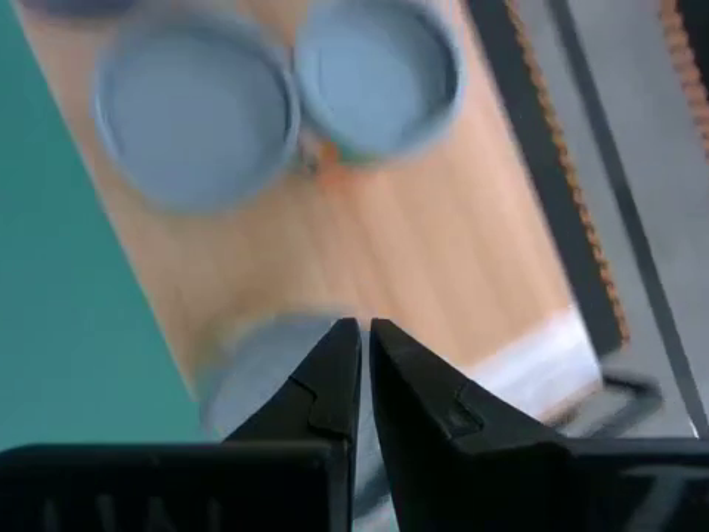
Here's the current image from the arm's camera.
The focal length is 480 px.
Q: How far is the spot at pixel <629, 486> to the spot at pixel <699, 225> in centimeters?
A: 200.0
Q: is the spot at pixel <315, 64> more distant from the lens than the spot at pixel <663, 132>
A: No.
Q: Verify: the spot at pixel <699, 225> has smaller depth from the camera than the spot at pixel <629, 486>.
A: No.
